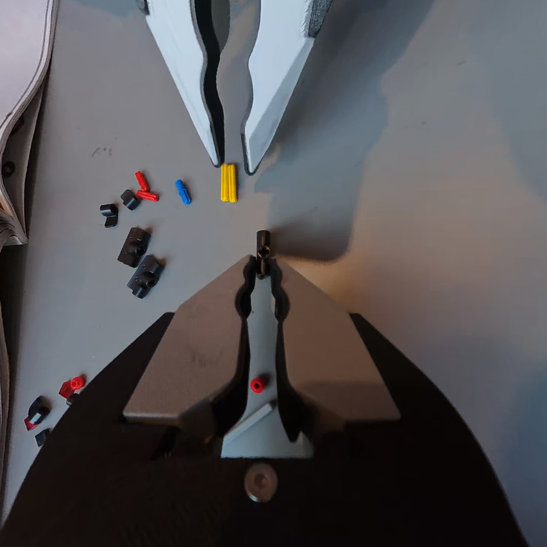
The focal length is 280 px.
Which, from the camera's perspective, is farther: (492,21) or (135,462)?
(492,21)

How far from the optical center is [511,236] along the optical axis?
138 millimetres

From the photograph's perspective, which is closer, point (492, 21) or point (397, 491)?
point (397, 491)

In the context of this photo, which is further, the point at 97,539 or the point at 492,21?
the point at 492,21

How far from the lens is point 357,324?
3.59 inches

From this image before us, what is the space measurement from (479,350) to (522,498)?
61 millimetres

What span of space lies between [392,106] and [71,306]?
23.2cm

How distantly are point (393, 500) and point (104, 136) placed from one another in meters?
0.254

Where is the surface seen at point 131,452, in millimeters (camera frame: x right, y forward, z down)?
(-29, 55, 37)

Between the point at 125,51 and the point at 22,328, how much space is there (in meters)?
0.216

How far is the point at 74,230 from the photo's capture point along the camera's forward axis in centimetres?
19.3

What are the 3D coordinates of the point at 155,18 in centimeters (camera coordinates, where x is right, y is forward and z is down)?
(-4.7, 11.5, -10.0)

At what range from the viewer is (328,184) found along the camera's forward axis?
0.532ft

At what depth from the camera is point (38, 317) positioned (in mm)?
184

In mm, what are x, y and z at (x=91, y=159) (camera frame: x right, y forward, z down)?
(-132, 202, -81)

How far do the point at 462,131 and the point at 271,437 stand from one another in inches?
7.34

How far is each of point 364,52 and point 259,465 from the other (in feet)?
0.699

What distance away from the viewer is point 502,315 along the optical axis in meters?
0.131

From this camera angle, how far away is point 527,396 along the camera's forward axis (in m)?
0.123

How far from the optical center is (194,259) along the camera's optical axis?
0.170 metres

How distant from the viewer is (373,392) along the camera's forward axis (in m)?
0.069
